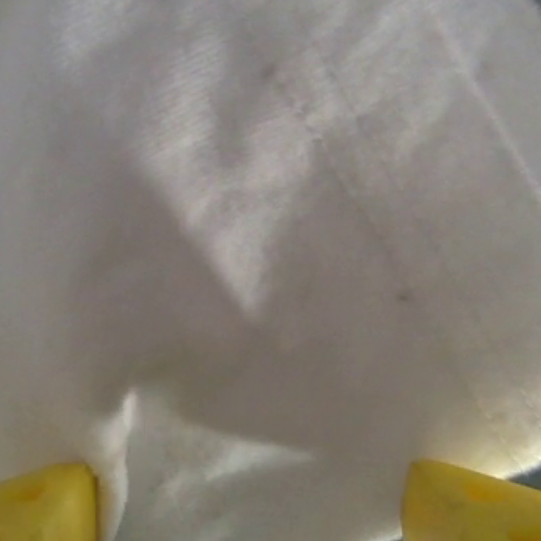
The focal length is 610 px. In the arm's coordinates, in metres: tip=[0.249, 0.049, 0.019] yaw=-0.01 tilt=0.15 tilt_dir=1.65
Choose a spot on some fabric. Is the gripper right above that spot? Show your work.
Fabric: pixel (230, 197)
Spot straight below the gripper: (254, 464)
Offset right in the image ≈ -0.003 m
Offset up in the image ≈ 0.044 m
Image right, in the arm's axes = (cos(yaw), sin(yaw)) = (cos(-0.01), sin(-0.01)) = (1.000, -0.010)
Image up, in the arm's axes = (-sin(yaw), cos(yaw)) = (0.010, 1.000)
Move = offset right × image right + offset up × image up = -0.003 × (1.000, -0.010) + 0.044 × (0.010, 1.000) = (-0.003, 0.044) m
Goal = tip + move = (0.249, 0.049) + (-0.003, 0.044) = (0.246, 0.093) m
Distance to move = √((-0.003)² + 0.044²) = 0.044 m
Lined up (within 0.02 m)? 0.044 ≥ 0.02, so no
